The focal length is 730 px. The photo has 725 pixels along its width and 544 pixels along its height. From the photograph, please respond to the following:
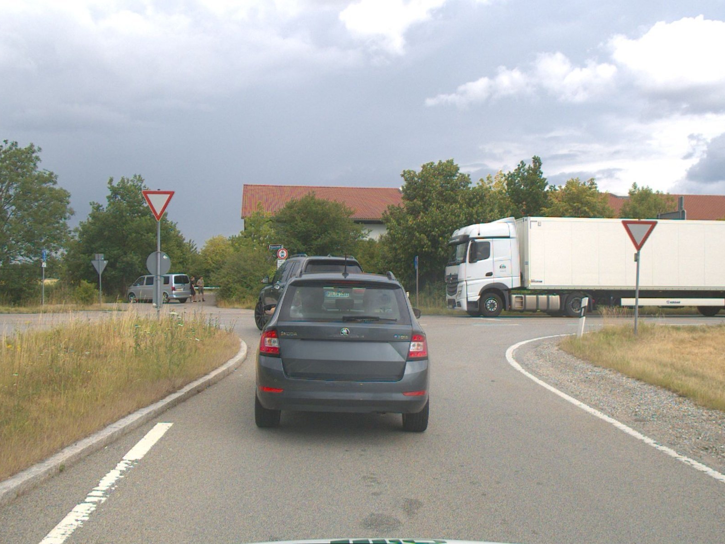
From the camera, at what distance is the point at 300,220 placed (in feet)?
155

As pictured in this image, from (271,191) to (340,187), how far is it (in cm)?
720

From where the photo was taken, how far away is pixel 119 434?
6275mm

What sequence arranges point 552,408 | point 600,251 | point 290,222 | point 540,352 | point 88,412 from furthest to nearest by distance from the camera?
point 290,222 > point 600,251 > point 540,352 > point 552,408 > point 88,412

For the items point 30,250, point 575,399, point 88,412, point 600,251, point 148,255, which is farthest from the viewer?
point 148,255

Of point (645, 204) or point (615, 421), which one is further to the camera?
point (645, 204)

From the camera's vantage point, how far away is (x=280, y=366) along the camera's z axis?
20.3ft

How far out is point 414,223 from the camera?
135 ft

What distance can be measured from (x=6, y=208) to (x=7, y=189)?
1228 millimetres

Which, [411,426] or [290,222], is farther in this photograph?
[290,222]

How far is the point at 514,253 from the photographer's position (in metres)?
30.4

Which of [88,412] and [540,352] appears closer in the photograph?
[88,412]

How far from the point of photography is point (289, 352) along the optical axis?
626cm

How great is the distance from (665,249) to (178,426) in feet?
93.8

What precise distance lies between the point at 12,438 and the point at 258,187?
64929mm

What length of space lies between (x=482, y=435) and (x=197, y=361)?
4.66 meters

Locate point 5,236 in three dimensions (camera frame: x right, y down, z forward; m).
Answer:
(-18.80, -1.76, 38.15)

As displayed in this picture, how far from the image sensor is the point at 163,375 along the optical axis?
882 centimetres

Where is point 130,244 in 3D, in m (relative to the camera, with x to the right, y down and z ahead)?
(-19.09, -2.15, 59.75)

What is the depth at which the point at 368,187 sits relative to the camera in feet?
234

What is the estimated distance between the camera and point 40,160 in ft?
132

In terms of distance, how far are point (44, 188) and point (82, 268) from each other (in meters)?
15.9

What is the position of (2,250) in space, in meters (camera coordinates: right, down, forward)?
(-18.05, -1.05, 36.40)
